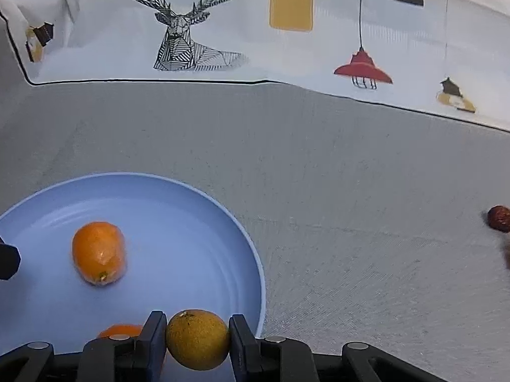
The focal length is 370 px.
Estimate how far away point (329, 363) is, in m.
0.09
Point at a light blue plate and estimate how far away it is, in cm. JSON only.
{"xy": [202, 225], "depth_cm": 24.5}
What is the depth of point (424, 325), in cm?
20.2
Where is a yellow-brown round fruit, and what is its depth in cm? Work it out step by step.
Pixel: (197, 339)
Edge pixels: (195, 370), (200, 309)
Span in the image = sqrt((200 - 195)^2 + (370 - 309)^2) = 61 px
Actual span ≈ 2.2 cm
Depth = focal length * actual span / span in the image = 370 * 2.2 / 61 = 13.3 cm
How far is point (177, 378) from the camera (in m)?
0.18
